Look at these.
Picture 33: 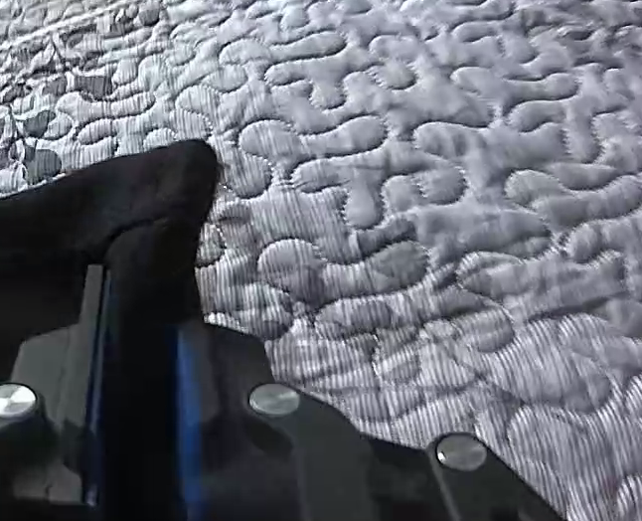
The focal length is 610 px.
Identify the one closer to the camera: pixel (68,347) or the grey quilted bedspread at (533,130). pixel (68,347)
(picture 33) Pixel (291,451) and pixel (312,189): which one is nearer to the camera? pixel (291,451)
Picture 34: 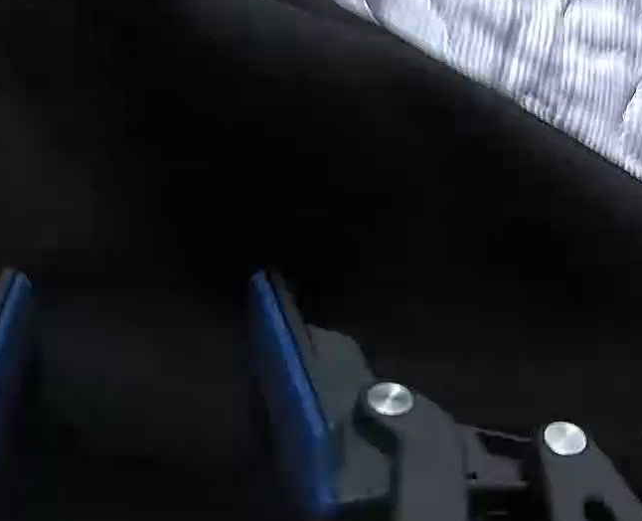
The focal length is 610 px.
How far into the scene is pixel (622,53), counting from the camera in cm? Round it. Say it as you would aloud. fourteen centimetres
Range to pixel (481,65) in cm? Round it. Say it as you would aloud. fourteen centimetres
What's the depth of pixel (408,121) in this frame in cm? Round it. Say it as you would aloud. thirteen centimetres
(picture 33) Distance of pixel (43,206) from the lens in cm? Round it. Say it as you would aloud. fourteen centimetres
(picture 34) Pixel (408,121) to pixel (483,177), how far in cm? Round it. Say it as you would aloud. two centimetres
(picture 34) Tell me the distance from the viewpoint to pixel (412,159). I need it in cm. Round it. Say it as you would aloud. thirteen centimetres
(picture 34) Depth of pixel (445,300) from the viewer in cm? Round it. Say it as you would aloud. thirteen centimetres
